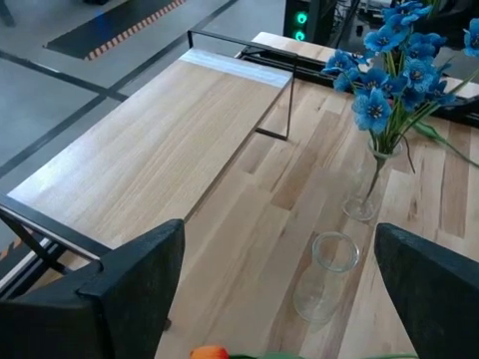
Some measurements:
- Find the left/right offset of the vase seen at [334, 248] relative to the tips of the gripper.
- right by 7.7 centimetres
- To line the tool tip up with the vase seen at [334, 248], do you move up or down in the image?
- down
- Give me the range from the camera to the vase seen at [334, 248].
- roughly 36.0 centimetres
